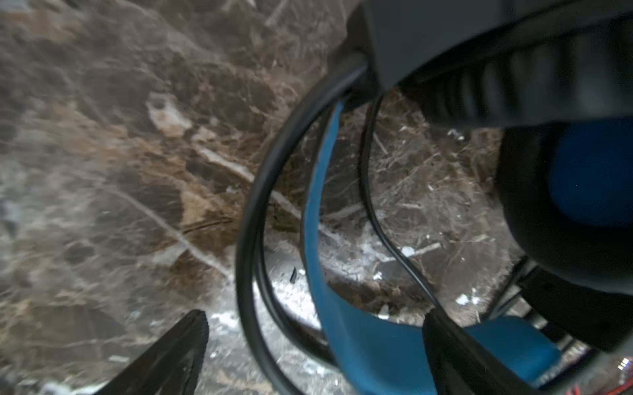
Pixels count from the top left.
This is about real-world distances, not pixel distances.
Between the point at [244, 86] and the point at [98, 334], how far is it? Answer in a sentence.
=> The segment joining the point at [98, 334] and the point at [244, 86] has a length of 121 mm.
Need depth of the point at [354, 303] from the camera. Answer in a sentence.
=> From the viewpoint of this photo, the point at [354, 303] is 131 mm away.
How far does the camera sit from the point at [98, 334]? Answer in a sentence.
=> The point at [98, 334] appears at a camera distance of 98 mm.
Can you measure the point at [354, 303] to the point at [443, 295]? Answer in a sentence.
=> distance from the point at [354, 303] to the point at [443, 295] is roughly 66 mm
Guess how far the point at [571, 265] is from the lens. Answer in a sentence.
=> The depth of the point at [571, 265] is 104 mm.
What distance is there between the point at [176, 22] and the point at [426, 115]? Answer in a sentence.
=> distance from the point at [176, 22] to the point at [426, 115] is roughly 117 mm
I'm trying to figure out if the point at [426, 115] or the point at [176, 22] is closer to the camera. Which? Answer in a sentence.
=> In the depth comparison of the point at [426, 115] and the point at [176, 22], the closer one is the point at [176, 22].
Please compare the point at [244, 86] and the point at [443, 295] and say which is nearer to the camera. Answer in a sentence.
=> Of the point at [244, 86] and the point at [443, 295], the one in front from the camera's view is the point at [244, 86].
